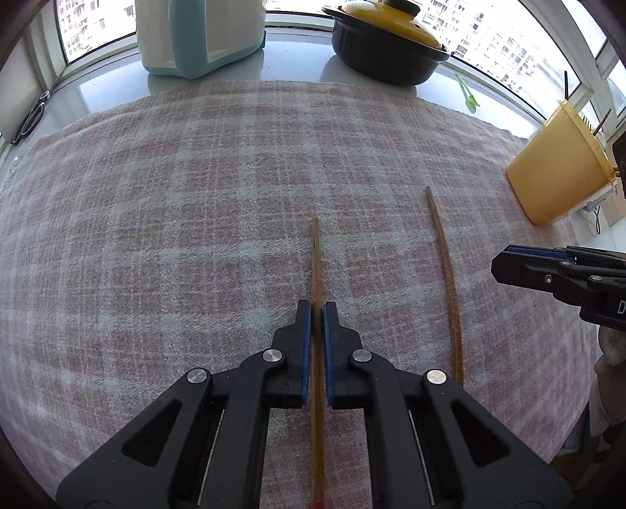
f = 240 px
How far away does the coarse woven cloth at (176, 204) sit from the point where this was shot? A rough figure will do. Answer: about 0.14 meters
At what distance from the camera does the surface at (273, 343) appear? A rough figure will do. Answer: about 0.09 meters
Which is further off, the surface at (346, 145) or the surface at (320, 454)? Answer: the surface at (346, 145)
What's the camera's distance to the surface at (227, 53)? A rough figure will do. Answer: about 0.19 meters
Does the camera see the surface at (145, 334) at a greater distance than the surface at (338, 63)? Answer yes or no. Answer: no
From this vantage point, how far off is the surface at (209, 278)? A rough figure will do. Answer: about 0.12 meters
